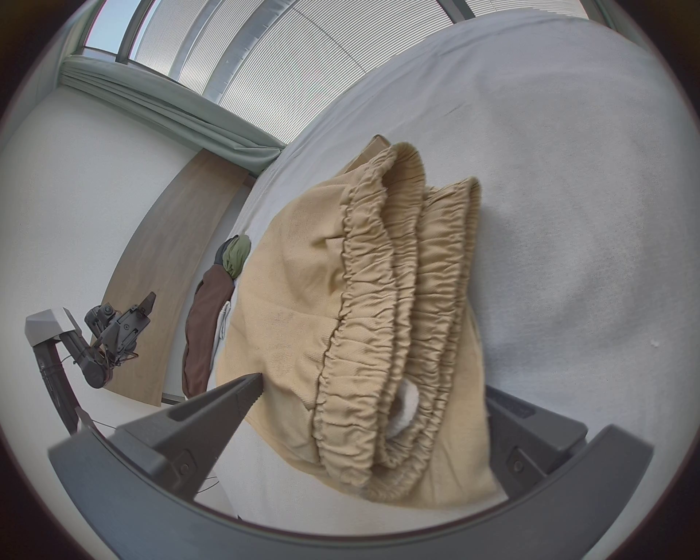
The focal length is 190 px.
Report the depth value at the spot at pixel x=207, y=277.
Approx. 49.2 centimetres

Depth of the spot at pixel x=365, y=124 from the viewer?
Approx. 24.9 centimetres

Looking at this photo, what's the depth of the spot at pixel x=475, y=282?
Approx. 7.7 centimetres

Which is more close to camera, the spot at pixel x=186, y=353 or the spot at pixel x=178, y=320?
The spot at pixel x=186, y=353

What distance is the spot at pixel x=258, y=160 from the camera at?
Approx. 101.7 centimetres

